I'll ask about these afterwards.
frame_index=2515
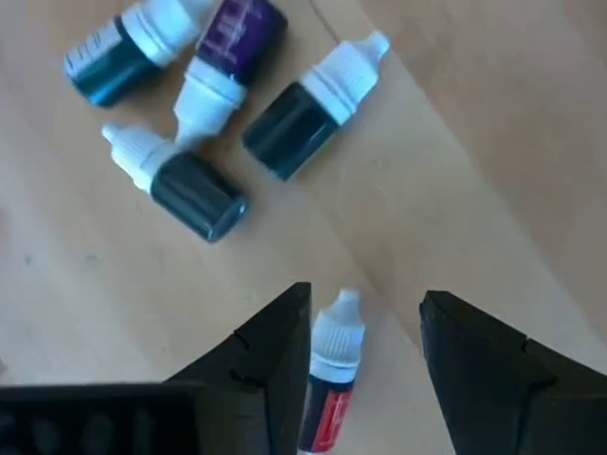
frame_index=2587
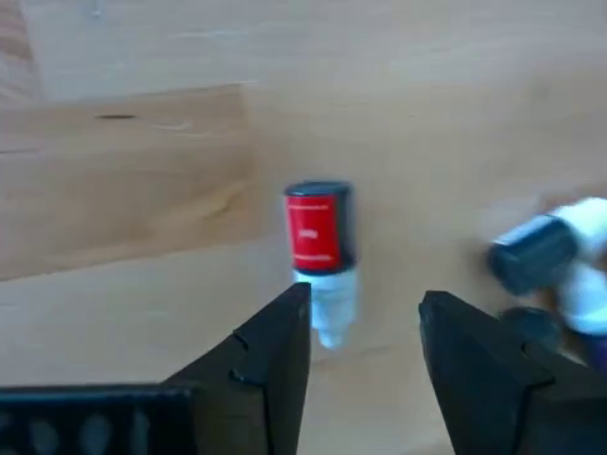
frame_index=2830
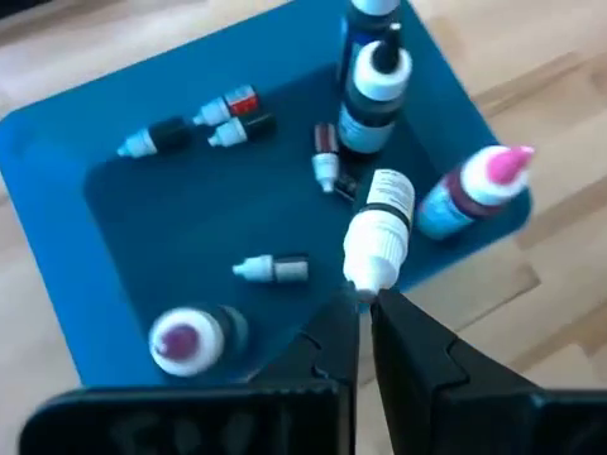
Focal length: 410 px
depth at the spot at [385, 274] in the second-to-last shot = 0.13 m
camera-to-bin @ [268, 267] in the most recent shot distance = 0.27 m
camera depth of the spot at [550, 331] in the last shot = 0.28 m
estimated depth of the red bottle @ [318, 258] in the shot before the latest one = 0.11 m
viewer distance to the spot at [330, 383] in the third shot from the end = 0.12 m
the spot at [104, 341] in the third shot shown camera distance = 0.24 m
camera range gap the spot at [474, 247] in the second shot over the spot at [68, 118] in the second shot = 0.03 m
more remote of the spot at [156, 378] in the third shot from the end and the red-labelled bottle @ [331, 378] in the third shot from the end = the spot at [156, 378] in the third shot from the end
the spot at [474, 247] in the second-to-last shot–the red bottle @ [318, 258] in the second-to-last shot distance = 0.06 m
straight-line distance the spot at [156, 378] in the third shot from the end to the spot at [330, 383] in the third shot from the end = 0.07 m
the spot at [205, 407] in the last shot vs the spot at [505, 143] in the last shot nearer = the spot at [205, 407] in the last shot
